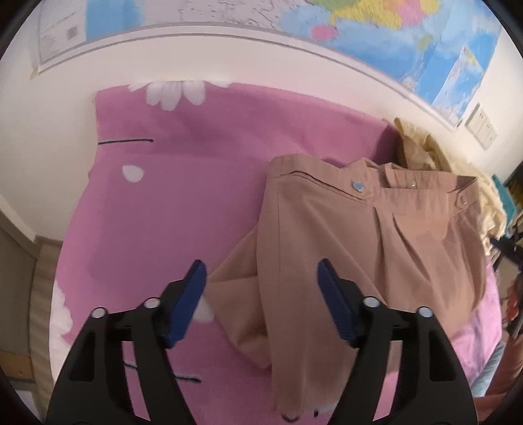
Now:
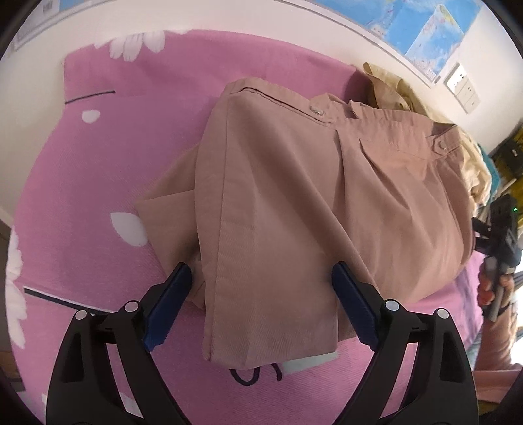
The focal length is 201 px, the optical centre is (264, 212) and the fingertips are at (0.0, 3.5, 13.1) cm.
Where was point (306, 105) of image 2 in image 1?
[349, 183]
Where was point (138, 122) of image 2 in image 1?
[189, 190]
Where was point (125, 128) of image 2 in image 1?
[175, 195]
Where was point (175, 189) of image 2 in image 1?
[239, 274]
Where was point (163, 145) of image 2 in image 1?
[219, 221]
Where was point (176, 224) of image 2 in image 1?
[243, 306]
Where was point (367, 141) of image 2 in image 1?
[400, 215]
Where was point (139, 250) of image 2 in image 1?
[207, 326]
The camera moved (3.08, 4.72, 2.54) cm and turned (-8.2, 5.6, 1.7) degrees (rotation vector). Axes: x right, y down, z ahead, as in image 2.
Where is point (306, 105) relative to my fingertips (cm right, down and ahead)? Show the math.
In image 1: (349, 183)
Lens distortion: too large to triangulate
Depth ≈ 18.7 cm
Right of the camera ≈ 4.5 cm
Down from the camera ≈ -11.3 cm
From the fingertips = (right, down, depth) - fingertips = (4.5, -11.3, 18.7) - (0.0, 3.5, 13.1) = (4.5, -14.8, 5.6) cm
Would closing now pinch that exact spot? no
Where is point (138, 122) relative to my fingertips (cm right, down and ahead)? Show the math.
In image 1: (189, 190)
Lens distortion: too large to triangulate
Depth ≈ 17.0 cm
Right of the camera ≈ -13.5 cm
Down from the camera ≈ -9.7 cm
From the fingertips = (right, down, depth) - fingertips = (-13.5, -9.7, 17.0) - (0.0, 3.5, 13.1) = (-13.5, -13.2, 3.9) cm
Would closing now pinch that exact spot? no
